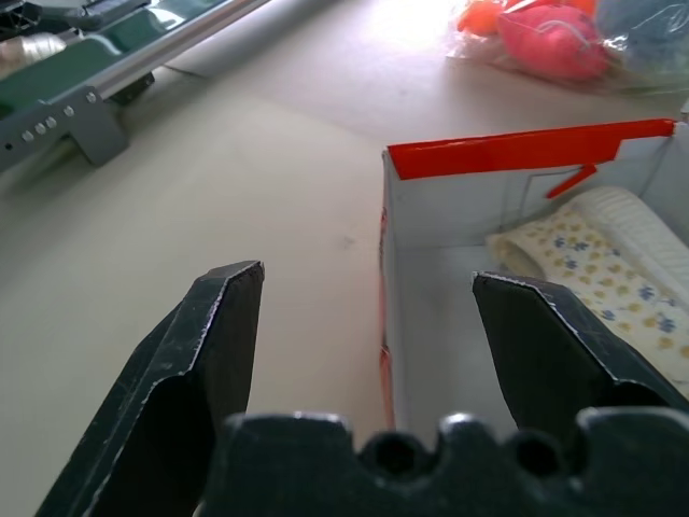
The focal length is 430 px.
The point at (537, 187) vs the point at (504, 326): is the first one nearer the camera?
no

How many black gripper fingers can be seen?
There are two black gripper fingers.

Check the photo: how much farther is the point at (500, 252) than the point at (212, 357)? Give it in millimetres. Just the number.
190

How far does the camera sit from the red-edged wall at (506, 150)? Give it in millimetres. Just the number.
217

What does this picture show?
A black robot gripper is over a pale surface beside a white box with red tape on its edges, which holds a floral cloth item, with a green conveyor and a clear bag of colourful things in the background.

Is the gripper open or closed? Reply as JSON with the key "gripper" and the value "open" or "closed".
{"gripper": "open"}

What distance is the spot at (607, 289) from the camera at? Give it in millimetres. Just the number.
207

